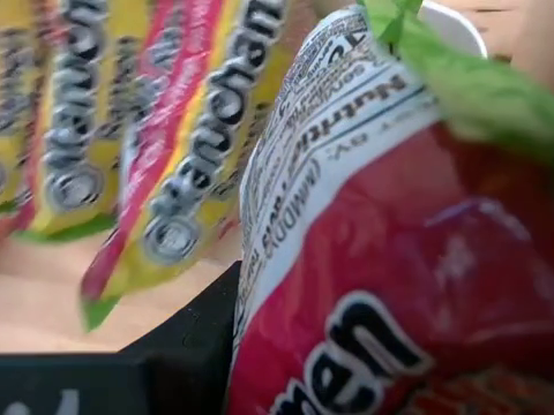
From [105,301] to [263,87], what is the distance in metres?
0.09

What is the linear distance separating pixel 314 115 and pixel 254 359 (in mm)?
42

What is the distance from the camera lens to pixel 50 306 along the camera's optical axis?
285 mm

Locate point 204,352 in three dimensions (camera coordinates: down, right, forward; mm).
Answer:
(23, -11, 57)

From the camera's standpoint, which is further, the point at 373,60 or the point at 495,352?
the point at 373,60

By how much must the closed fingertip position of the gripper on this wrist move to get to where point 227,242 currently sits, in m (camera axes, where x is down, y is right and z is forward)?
(0.004, -0.042, 0.138)

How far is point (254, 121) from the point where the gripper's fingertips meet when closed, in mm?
50

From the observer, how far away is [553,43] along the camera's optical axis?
18.5 cm

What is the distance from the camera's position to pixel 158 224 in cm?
12.3

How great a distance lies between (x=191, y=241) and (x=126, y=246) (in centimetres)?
2.1

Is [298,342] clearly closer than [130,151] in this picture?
Yes

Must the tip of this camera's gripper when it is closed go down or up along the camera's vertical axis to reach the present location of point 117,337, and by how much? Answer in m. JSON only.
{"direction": "down", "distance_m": 0.081}

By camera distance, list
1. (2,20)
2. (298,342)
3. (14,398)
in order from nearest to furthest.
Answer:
1. (14,398)
2. (298,342)
3. (2,20)

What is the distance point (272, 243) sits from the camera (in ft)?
0.21

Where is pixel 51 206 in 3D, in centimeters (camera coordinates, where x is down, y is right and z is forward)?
(0.0, -8.2, 13.3)

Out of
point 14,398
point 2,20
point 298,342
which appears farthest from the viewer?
point 2,20

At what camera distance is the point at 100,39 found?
11.7cm

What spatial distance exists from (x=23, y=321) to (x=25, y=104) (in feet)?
0.80

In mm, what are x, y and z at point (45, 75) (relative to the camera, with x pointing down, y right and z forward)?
(-43, -76, 120)

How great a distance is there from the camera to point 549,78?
0.621 ft

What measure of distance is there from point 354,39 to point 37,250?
281 mm

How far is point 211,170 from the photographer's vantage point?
0.12 meters

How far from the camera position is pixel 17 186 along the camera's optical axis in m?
0.14

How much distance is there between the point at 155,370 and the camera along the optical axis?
3.6 cm

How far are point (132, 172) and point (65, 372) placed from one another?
9.6 cm

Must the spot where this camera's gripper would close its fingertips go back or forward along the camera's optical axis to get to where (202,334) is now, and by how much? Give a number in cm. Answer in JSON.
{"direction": "back", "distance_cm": 4.7}

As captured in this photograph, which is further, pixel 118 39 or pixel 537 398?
pixel 118 39
